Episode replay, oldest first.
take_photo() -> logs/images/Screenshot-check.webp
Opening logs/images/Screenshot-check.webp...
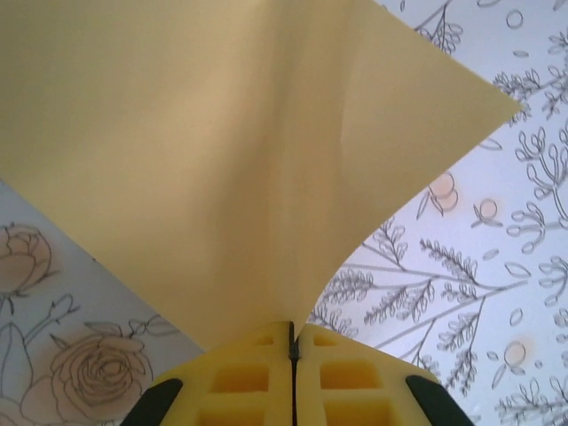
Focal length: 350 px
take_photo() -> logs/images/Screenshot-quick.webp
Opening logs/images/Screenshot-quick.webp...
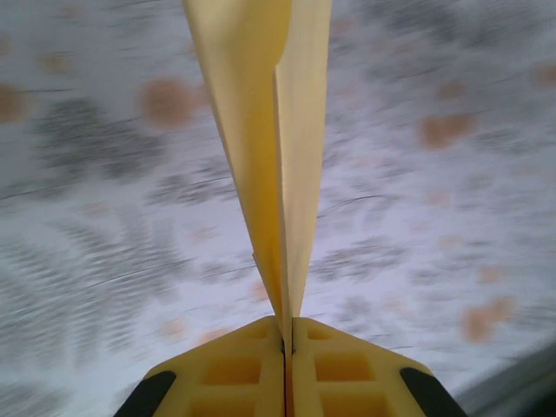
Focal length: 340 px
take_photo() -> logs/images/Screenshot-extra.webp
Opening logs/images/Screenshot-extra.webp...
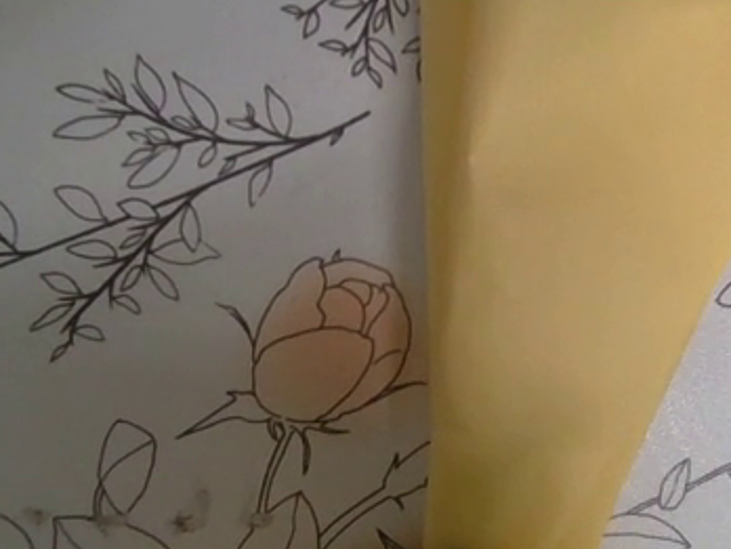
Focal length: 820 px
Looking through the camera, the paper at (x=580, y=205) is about 8.5 centimetres away.
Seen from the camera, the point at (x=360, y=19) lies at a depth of 8.4 centimetres.
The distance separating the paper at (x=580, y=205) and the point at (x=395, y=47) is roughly 2.5 centimetres.
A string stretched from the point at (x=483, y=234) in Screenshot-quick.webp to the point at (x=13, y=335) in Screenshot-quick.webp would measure 41.7 centimetres.
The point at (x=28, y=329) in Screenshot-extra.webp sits 8.6 centimetres from the camera.
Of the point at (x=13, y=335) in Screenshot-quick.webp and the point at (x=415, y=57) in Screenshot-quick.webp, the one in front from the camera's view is the point at (x=13, y=335) in Screenshot-quick.webp.
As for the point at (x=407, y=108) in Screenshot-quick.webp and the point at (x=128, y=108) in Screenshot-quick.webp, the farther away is the point at (x=407, y=108) in Screenshot-quick.webp.
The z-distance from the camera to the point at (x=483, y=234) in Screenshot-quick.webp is 36.1 centimetres.
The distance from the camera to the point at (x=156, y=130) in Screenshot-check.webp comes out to 9.1 centimetres.
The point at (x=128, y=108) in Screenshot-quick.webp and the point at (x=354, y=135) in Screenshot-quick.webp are 19.2 centimetres apart.
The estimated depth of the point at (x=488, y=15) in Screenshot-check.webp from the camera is 11.3 centimetres.
